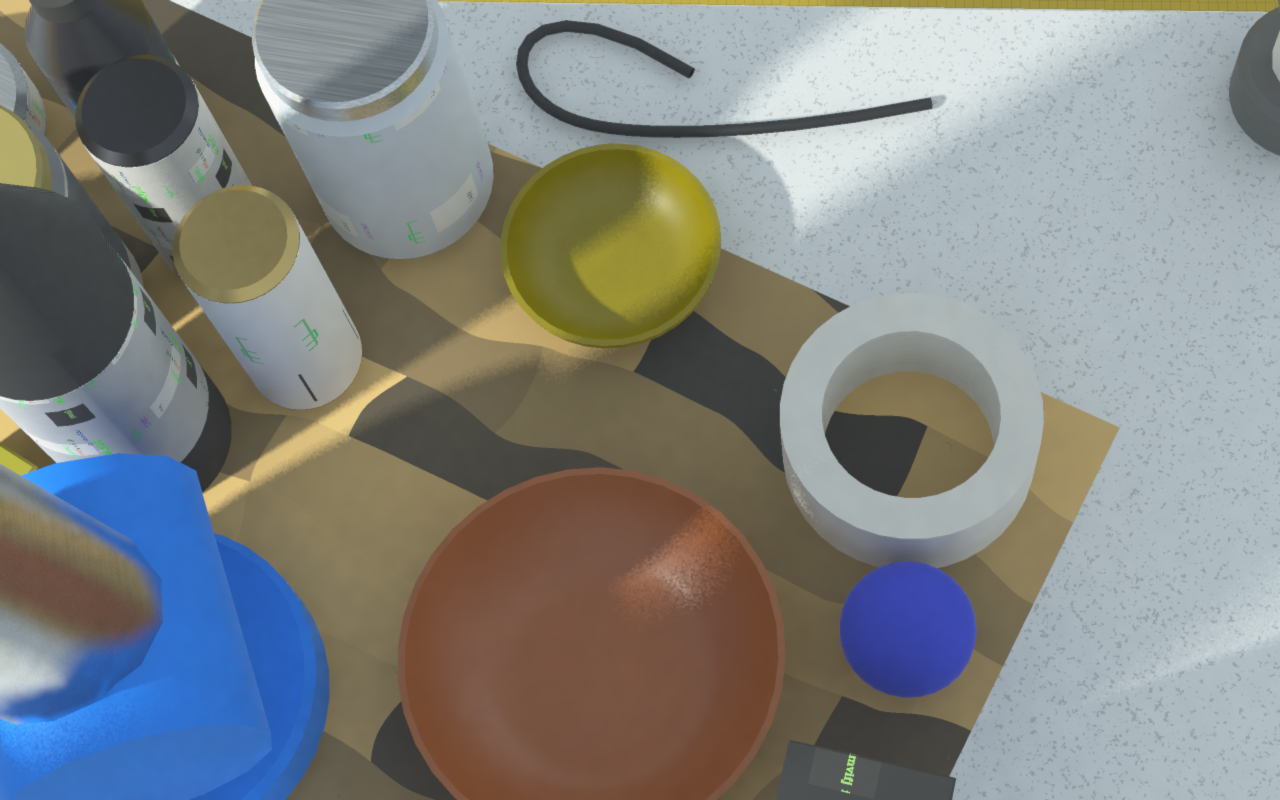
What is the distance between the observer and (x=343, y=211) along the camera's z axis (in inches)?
39.60

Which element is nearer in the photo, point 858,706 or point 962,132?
point 858,706

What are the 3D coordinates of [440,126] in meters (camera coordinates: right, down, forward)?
(-0.086, -0.118, 0.956)

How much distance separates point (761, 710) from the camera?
36.46 inches

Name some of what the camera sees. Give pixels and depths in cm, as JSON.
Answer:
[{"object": "can", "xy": [155, 143], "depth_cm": 93.0}]

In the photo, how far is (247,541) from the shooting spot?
1.01 metres

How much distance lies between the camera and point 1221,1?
2008 mm

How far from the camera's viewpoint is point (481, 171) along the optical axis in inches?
40.42

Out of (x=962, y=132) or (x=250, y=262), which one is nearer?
(x=250, y=262)

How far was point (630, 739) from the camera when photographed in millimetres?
955

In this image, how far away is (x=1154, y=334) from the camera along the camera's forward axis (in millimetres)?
1003

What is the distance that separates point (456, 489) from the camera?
3.302ft

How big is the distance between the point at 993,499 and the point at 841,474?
64mm

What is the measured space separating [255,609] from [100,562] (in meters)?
0.16

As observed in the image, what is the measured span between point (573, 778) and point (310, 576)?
153 millimetres

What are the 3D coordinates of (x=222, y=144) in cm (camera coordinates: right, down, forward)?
(-18.3, -11.2, 97.6)

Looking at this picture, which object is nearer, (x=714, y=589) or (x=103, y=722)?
(x=103, y=722)

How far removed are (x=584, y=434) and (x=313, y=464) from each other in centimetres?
12.5
